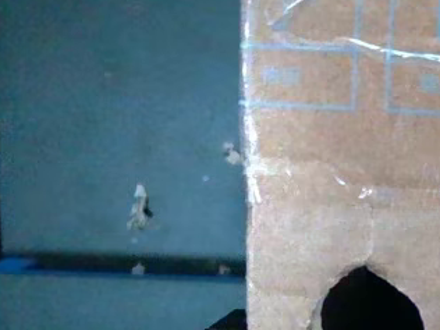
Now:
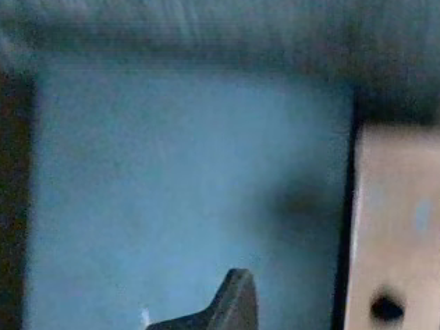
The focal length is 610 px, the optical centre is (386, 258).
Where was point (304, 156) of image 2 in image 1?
out of view
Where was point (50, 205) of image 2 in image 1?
[13, 51]
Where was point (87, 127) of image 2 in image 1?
out of view
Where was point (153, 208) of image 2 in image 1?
[137, 47]
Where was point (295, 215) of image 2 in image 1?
hidden
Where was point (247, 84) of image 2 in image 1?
out of view
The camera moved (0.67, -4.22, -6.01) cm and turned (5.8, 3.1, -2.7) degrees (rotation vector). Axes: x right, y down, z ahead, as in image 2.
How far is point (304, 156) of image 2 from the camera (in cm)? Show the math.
Same point in image 1: out of view, so can't triangulate
Depth ≈ 32.9 cm
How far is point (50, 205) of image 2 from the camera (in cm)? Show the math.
Same point in image 1: (13, 51)
Lens distortion: too large to triangulate
Depth ≈ 31.5 cm
